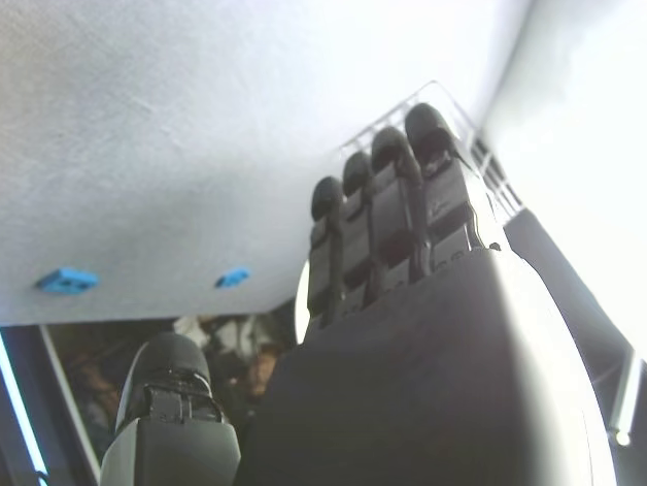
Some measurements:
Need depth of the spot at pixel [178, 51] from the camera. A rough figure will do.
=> Looks like 20 cm.
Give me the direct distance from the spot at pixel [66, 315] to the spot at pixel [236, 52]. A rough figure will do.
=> It's about 35 cm.
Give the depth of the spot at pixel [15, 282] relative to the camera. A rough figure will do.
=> The depth is 29 cm.
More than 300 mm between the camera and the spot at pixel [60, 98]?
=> no
